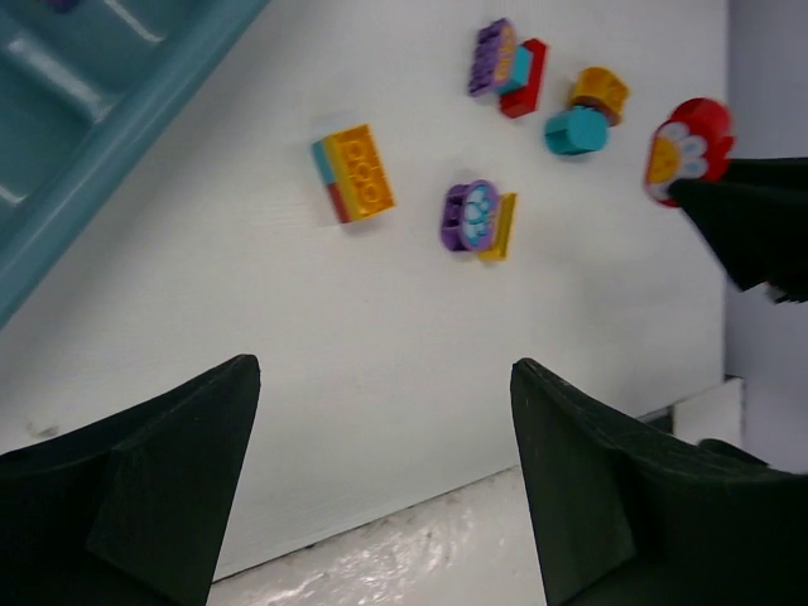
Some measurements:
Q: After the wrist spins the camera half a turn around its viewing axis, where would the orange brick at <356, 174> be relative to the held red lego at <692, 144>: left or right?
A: Right
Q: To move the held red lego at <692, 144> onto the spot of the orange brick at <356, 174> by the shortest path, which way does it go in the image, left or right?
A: Left
